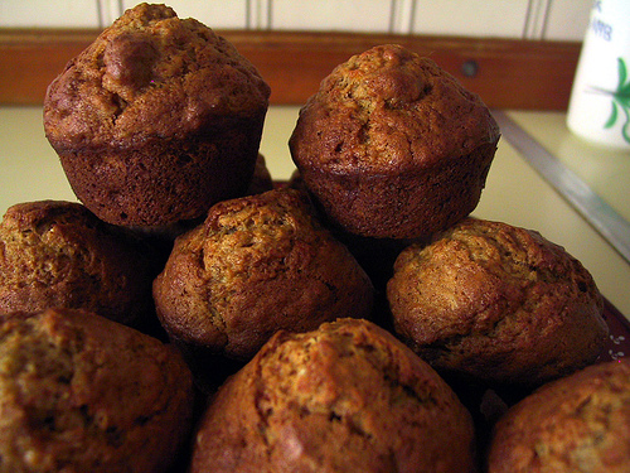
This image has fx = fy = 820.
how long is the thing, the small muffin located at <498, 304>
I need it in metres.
That's around 0.068 metres.
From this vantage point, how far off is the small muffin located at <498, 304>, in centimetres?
Depth: 24.4 centimetres.
